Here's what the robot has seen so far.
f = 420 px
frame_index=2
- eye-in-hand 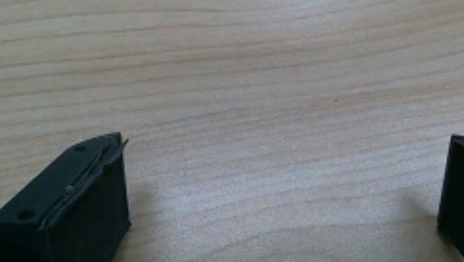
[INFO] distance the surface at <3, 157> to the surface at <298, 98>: 83 mm.
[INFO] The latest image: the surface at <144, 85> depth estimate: 124 mm.
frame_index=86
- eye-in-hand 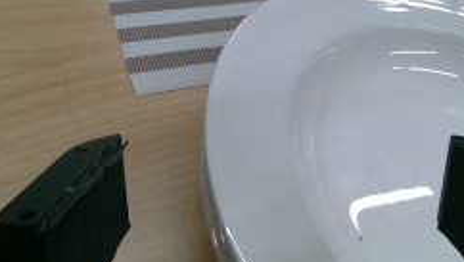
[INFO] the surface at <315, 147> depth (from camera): 161 mm.
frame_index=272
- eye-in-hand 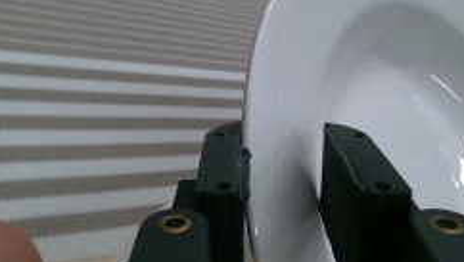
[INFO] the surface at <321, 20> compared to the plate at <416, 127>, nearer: The surface at <321, 20>.
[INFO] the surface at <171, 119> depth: 292 mm.
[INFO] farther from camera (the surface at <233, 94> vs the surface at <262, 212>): The surface at <233, 94>.
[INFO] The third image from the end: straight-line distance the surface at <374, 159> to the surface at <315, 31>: 46 mm.
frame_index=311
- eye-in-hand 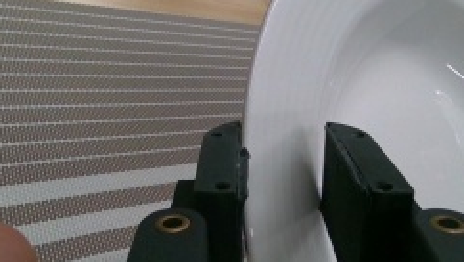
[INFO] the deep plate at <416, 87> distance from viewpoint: 167 mm.
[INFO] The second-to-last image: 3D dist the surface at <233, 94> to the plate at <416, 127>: 190 mm.
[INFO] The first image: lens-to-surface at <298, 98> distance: 119 mm.
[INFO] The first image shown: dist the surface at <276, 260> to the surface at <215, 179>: 26 mm.
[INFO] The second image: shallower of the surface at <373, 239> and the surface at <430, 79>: The surface at <373, 239>.
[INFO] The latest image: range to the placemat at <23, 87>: 250 mm.
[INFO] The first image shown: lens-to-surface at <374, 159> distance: 109 mm.
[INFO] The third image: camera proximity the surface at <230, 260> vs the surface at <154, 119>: The surface at <230, 260>.
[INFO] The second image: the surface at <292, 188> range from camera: 131 mm.
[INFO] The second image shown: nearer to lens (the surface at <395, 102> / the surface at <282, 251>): The surface at <282, 251>.
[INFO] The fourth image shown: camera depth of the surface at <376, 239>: 71 mm.
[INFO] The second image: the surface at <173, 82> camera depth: 210 mm.
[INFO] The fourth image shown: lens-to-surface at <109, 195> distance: 230 mm.
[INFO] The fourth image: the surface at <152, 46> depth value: 326 mm.
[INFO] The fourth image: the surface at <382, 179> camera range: 73 mm.
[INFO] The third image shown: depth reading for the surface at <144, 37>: 348 mm.
